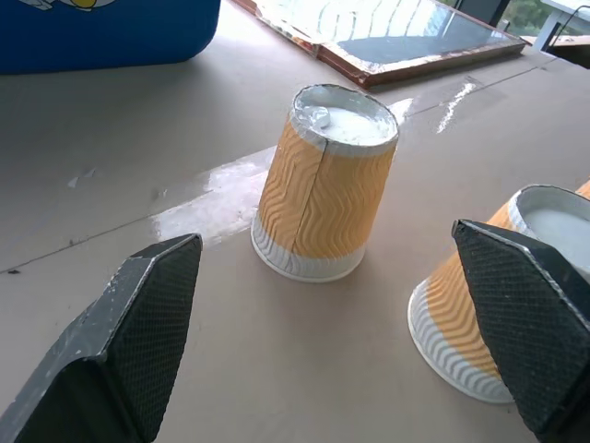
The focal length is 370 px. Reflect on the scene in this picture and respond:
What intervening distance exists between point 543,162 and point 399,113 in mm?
147

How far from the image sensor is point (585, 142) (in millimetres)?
396

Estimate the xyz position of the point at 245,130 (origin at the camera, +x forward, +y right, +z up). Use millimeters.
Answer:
(303, -42, 78)

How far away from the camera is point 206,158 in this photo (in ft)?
0.883

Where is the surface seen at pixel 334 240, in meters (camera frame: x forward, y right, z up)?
(0.186, 0.020, -0.009)

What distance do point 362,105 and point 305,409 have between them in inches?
5.69

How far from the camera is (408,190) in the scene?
0.929ft

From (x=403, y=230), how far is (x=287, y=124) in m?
0.123

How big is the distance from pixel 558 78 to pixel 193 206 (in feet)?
1.904

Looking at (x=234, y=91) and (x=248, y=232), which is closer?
(x=248, y=232)

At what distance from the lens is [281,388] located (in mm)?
162

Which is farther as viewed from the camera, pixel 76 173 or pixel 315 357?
pixel 76 173

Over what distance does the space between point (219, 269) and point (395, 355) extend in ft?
0.337

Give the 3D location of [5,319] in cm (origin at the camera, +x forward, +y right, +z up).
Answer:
(16.1, -13.0, -4.3)

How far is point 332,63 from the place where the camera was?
422 millimetres

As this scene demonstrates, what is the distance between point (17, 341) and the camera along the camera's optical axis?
155 millimetres

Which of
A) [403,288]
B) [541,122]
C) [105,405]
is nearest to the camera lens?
[105,405]

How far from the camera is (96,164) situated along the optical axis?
24.3cm

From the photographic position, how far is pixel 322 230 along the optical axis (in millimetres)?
183

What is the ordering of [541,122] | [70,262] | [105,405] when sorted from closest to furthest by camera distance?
[105,405] < [70,262] < [541,122]

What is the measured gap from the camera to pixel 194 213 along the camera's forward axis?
22.8cm

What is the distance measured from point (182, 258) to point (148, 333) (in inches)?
0.93

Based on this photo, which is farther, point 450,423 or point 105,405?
point 450,423
